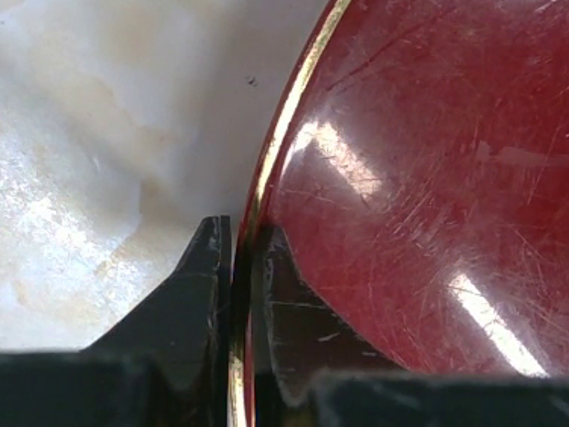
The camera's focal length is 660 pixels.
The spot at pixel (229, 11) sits 131 mm from the camera.
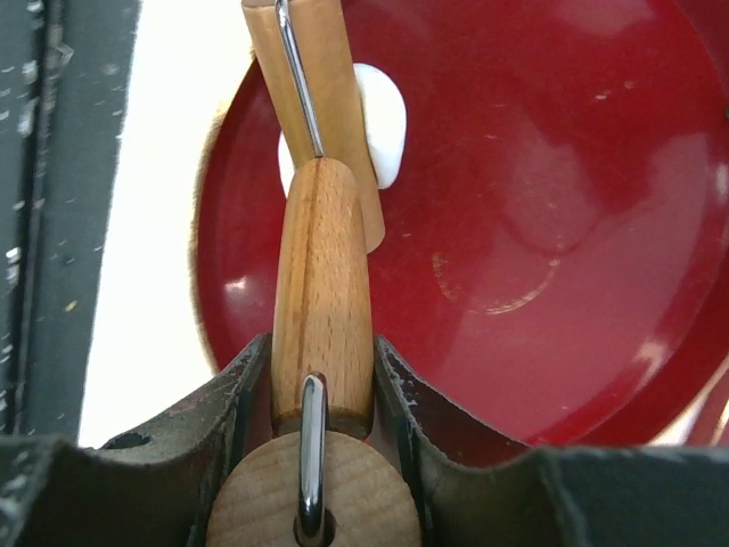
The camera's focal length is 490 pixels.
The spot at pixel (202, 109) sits 205 mm from the camera.
